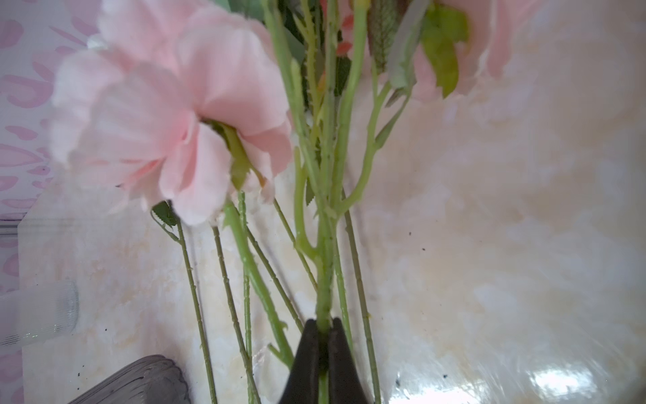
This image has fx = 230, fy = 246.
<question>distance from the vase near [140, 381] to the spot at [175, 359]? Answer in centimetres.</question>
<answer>4.0</answer>
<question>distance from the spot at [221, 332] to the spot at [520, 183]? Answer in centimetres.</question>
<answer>27.0</answer>
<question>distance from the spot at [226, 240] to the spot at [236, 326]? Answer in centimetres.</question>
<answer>7.7</answer>
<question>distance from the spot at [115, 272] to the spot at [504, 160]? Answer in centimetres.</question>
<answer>46.7</answer>
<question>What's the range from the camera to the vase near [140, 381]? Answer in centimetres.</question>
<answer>21.9</answer>
